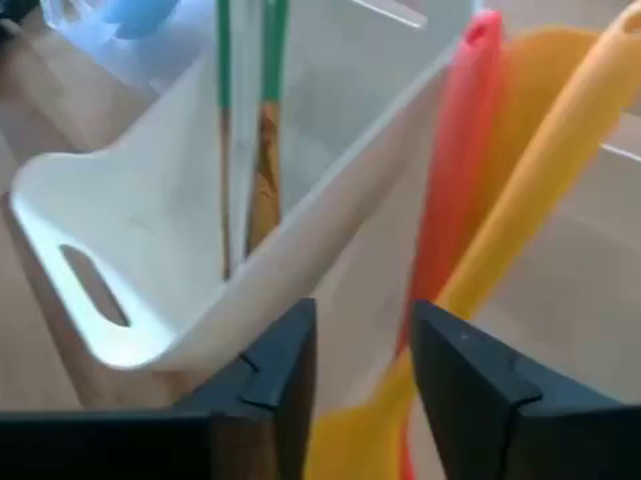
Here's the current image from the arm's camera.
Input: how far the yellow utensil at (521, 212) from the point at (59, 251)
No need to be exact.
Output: roughly 19 cm
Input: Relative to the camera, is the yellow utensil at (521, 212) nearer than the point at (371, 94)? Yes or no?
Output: yes
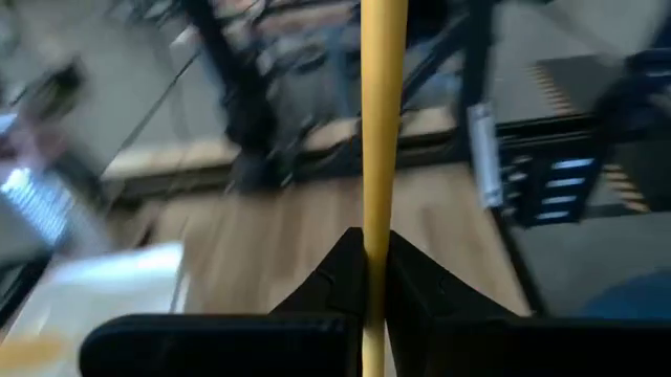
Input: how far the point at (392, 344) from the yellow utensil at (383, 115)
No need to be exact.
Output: roughly 5 cm
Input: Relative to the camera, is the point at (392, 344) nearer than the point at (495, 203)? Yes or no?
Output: yes
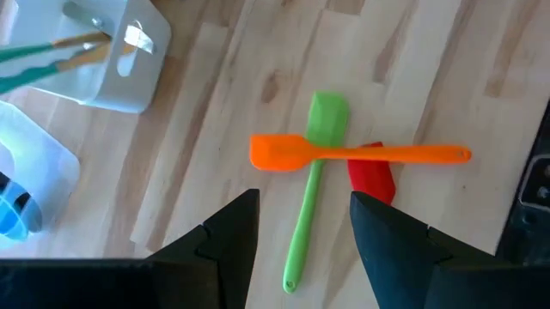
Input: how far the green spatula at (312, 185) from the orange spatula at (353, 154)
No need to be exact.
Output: roughly 5 cm
